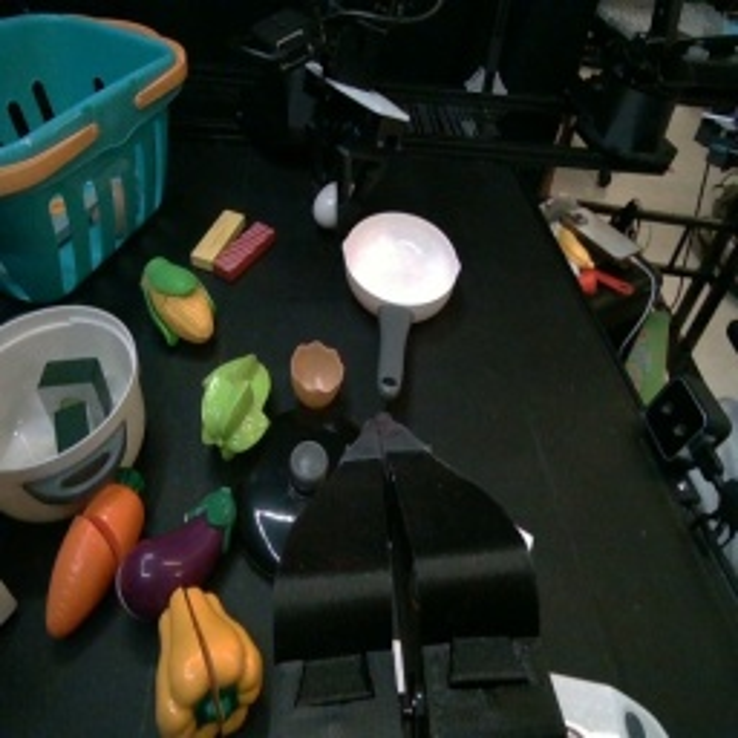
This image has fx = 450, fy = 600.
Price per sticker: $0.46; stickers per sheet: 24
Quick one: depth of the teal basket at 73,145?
approximately 32.1 cm
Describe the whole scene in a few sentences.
A black gripper reaches over a dark table scattered with toy food and cookware. Toy vegetables such as corn, a carrot and an eggplant lie on the left near a pot and a basket, and a small white pan with a grey handle sits near the middle. Dark equipment and cables can be seen in the background.
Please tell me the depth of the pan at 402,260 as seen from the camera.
approximately 45.8 cm
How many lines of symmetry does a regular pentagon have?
Five
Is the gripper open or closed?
It looks closed.
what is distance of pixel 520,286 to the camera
approximately 48.0 cm
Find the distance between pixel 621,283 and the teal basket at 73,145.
approximately 81.3 cm
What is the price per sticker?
$0.46
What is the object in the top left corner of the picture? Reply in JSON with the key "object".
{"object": "basket"}
